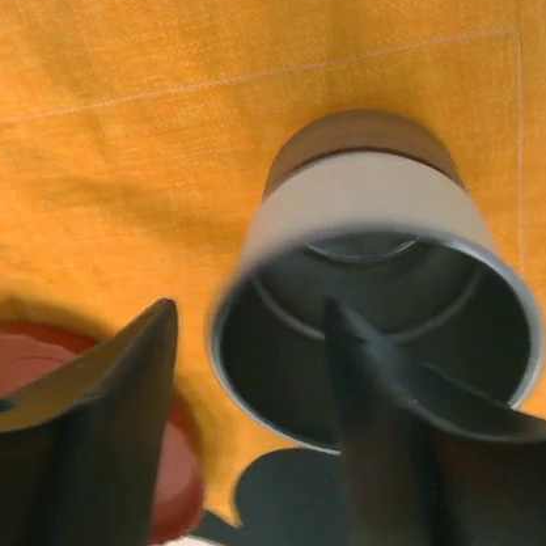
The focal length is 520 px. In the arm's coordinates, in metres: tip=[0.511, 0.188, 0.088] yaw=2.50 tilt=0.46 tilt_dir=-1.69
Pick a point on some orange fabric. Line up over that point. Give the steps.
Orange fabric: at (62, 140)
Spot straight below the gripper: (248, 305)
Offset right in the picture ≈ -0.094 m
Offset up in the picture ≈ 0.025 m
Picture right, in the arm's axes = (cos(yaw), sin(yaw)) = (cos(2.50), sin(2.50)) = (-0.801, 0.598)
Picture up, in the arm's axes = (-sin(yaw), cos(yaw)) = (-0.598, -0.801)
Move = offset right × picture right + offset up × picture up = -0.094 × (-0.801, 0.598) + 0.025 × (-0.598, -0.801) = (0.060, -0.076) m
New position = tip + move = (0.511, 0.188) + (0.060, -0.076) = (0.571, 0.112) m
Length of the move = √(0.060² + (-0.076)²) = 0.097 m
Lined up already (within 0.02 m)? 0.097 ≥ 0.02, so no
